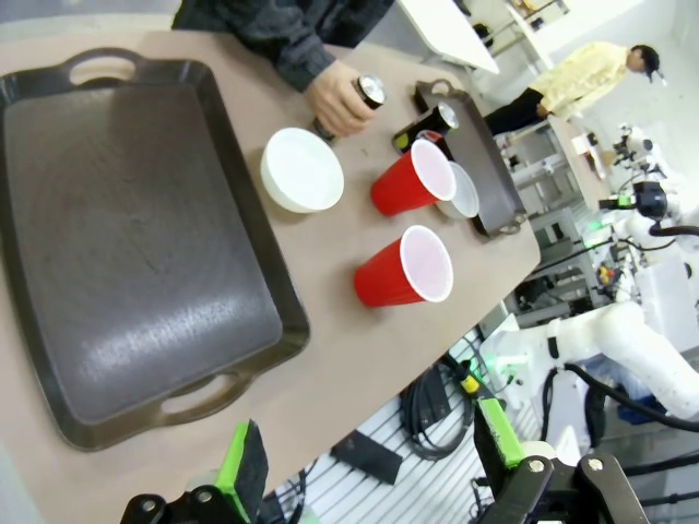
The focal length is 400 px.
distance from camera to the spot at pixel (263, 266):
47.6 centimeters
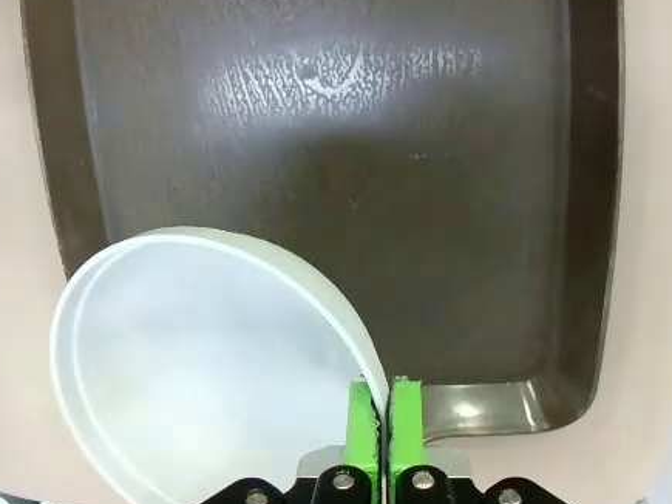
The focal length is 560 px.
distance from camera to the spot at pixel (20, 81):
28.1 centimeters
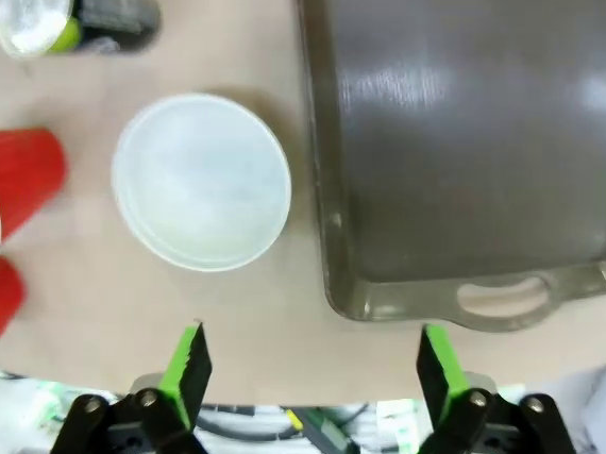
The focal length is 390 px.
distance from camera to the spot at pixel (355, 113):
24.6 centimeters
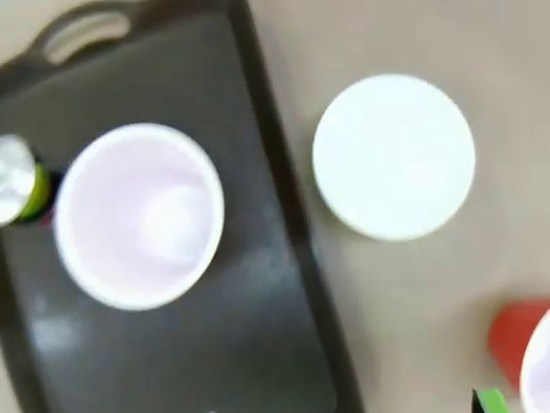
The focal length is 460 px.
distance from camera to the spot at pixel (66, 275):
35.4 centimeters
